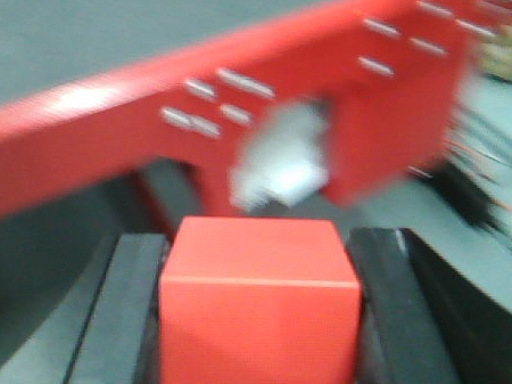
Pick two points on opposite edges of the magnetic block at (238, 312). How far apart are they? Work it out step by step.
Actual size ≈ 3.4 cm
Edges: (160, 312), (358, 312)
Apparent size = 358 - 160 = 198 px
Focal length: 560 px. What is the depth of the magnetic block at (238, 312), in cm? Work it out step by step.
Depth = focal length * actual size / apparent size = 560 * 3.4 / 198 = 9.6 cm
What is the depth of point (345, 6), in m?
0.66
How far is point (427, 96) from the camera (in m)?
0.85
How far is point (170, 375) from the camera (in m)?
0.10
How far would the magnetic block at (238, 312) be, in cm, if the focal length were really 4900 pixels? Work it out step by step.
Depth = focal length * actual size / apparent size = 4900 * 3.4 / 198 = 84.1 cm
